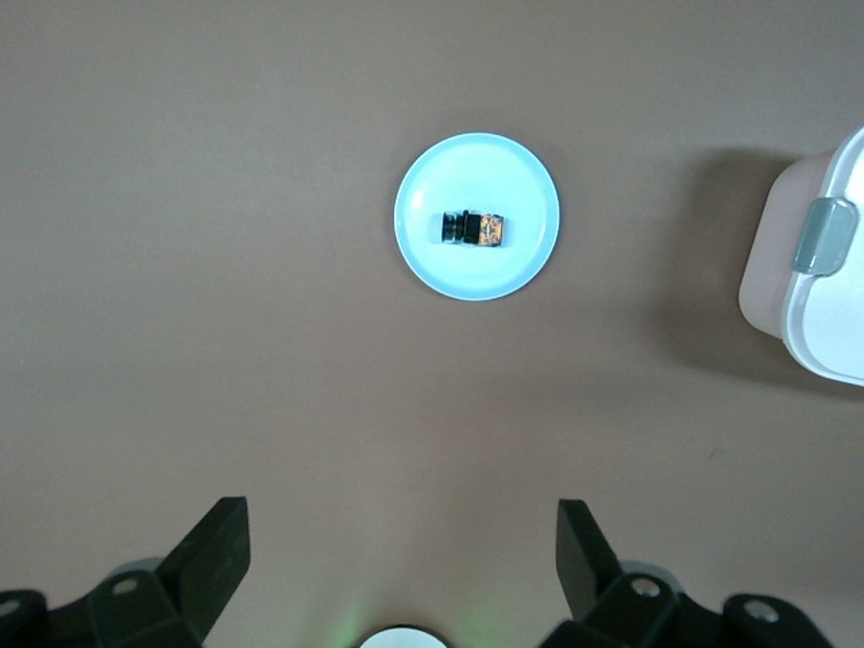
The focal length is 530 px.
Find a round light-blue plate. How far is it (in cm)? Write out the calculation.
Pixel: (478, 172)
Edges: (417, 276), (535, 158)
Span in the image = √((535 - 417)² + (276 - 158)²) = 167 px
Physical span ≈ 18.5 cm
Depth = focal length · physical span / span in the image = 530 · 18.5 / 167 = 58.7 cm
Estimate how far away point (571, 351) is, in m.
0.630
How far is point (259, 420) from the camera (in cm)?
66.6
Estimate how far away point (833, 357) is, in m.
0.461
